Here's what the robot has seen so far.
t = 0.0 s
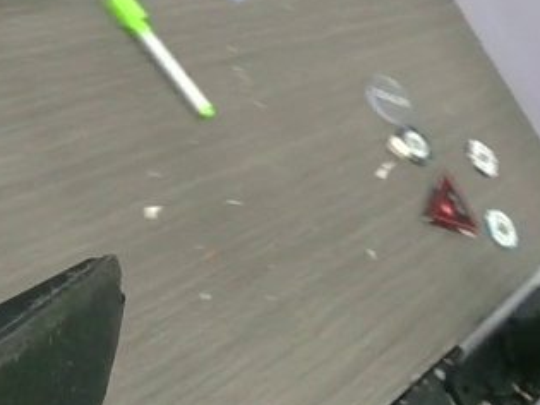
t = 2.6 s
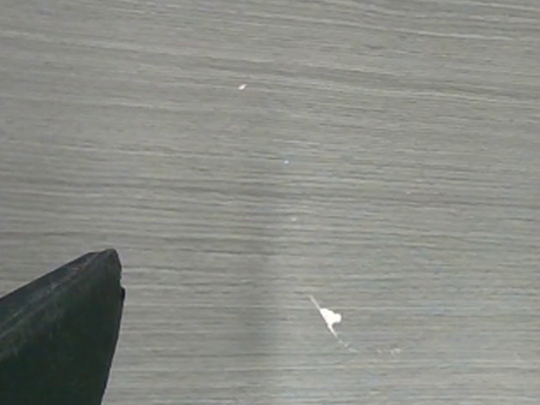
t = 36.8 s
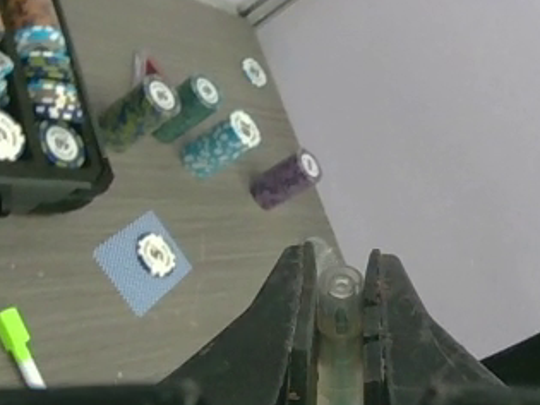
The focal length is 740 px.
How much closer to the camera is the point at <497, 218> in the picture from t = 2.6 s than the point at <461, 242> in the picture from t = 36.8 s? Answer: 16.7 inches
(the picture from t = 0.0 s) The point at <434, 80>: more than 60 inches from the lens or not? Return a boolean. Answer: False
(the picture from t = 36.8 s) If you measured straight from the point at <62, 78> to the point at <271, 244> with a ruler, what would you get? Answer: Roughly 11.9 inches
